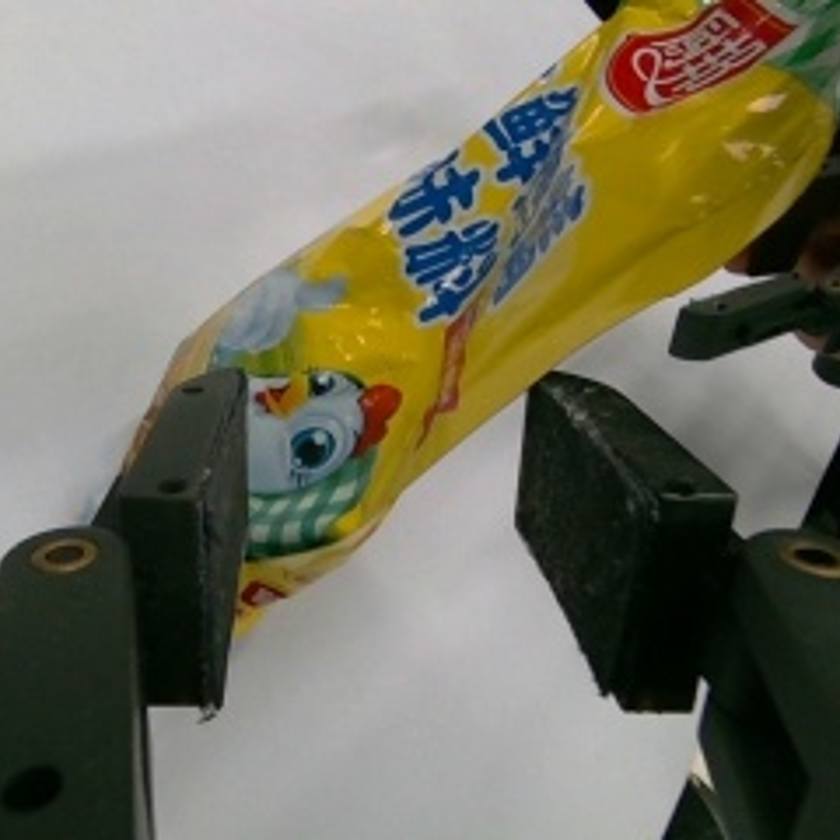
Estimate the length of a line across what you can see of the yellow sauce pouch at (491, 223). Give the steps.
Physical size ≈ 5.0 cm
Opposite edges: (441, 159), (583, 341)
Size in pixels = √((583 − 441)² + (341 − 159)²) = 231 px
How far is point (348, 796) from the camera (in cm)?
21.8
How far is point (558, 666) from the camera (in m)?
0.279
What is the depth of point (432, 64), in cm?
42.3
